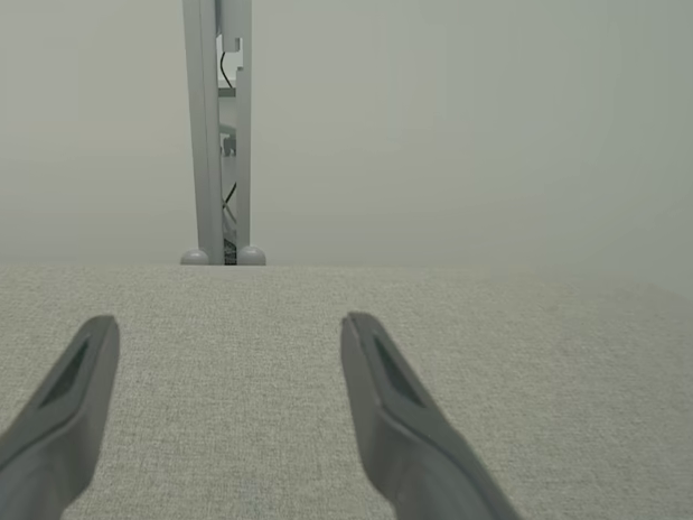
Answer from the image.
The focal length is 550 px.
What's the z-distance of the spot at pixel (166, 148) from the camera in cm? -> Roughly 66.0 cm.
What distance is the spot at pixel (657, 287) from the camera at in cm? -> Roughly 46.5 cm.
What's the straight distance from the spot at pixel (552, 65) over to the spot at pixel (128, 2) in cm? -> Roughly 48.7 cm.
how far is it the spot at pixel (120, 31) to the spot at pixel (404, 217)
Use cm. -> Roughly 41.8 cm.
